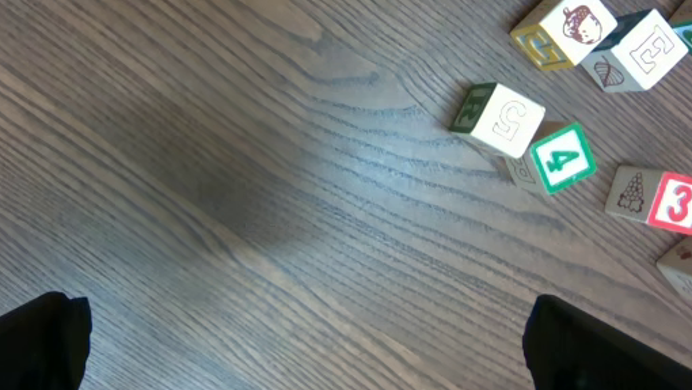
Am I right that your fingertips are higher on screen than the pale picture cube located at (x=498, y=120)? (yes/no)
No.
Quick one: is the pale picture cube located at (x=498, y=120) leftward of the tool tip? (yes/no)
no
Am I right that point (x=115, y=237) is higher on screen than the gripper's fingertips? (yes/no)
Yes.
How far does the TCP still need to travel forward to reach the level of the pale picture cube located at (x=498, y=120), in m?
Something like 0.142 m.
